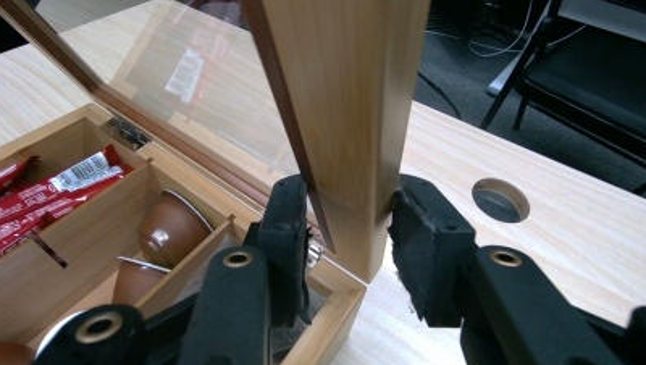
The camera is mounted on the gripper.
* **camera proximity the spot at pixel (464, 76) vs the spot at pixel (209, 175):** the spot at pixel (209, 175)
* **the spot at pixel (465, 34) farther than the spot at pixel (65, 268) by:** 54.2 in
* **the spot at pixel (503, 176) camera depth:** 13.0 in
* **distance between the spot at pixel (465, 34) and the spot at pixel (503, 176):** 58.5 in
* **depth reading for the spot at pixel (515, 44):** 68.5 in
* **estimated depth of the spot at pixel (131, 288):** 7.3 in
